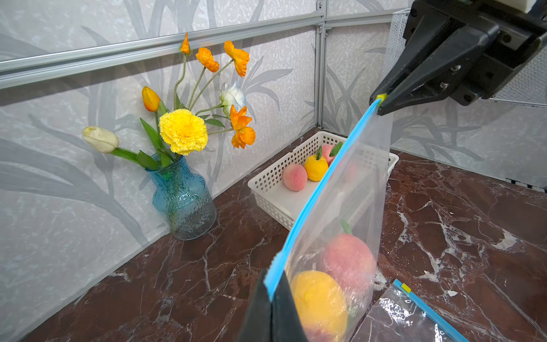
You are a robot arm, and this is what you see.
Of the white basket at x=272, y=189 and the blue zipper strip at x=437, y=317, the camera is closer to the blue zipper strip.
The width of the fruit at x=295, y=175 is 70 mm.
Judging by eye, the fruit at x=295, y=175 is 542 mm from the camera.
